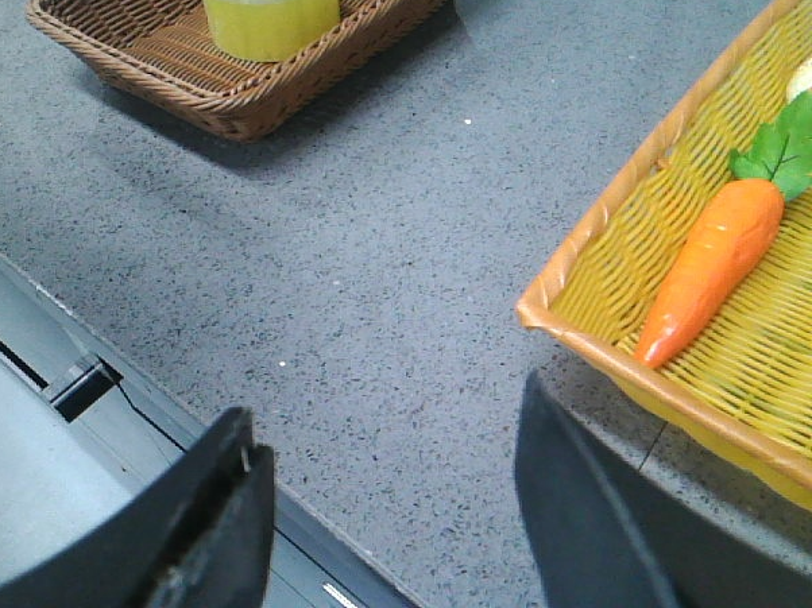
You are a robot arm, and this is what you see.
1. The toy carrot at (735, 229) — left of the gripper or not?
No
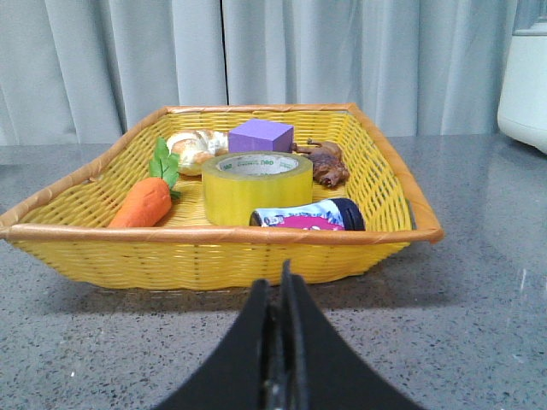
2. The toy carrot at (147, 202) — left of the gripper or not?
Yes
